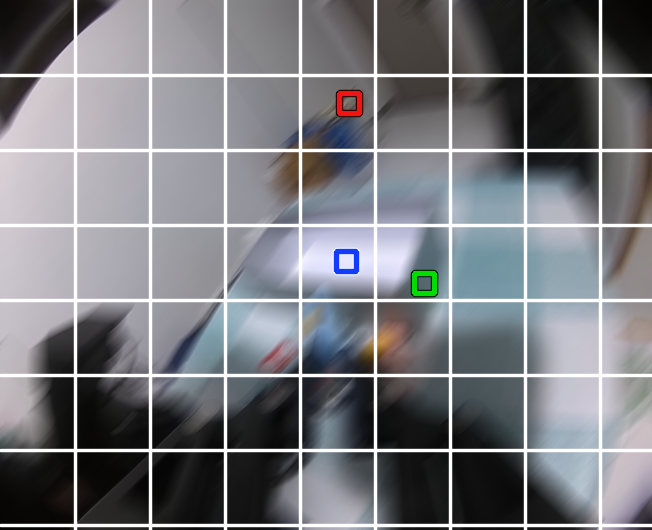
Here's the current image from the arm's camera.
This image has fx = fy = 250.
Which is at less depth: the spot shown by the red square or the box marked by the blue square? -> The box marked by the blue square
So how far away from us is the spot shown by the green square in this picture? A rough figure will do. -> Roughly 6 inches
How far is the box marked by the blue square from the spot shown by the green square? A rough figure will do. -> Roughly 5 inches
